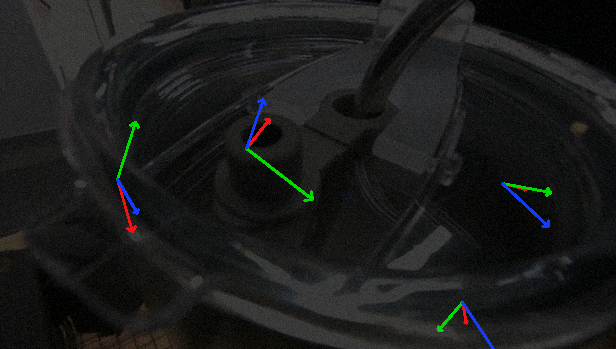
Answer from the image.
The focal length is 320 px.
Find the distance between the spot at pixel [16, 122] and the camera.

about 1.4 meters

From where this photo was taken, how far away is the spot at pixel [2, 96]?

about 1.3 meters

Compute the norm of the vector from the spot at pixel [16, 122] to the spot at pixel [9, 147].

about 0.1 meters

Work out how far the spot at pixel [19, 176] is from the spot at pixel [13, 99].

about 0.3 meters

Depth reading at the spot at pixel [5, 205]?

about 1.2 meters

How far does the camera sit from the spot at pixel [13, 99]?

about 1.3 meters

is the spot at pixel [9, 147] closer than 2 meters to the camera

yes

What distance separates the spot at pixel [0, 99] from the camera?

about 1.3 meters

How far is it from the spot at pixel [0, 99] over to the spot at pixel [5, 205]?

about 0.5 meters

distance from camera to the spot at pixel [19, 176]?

about 1.3 meters

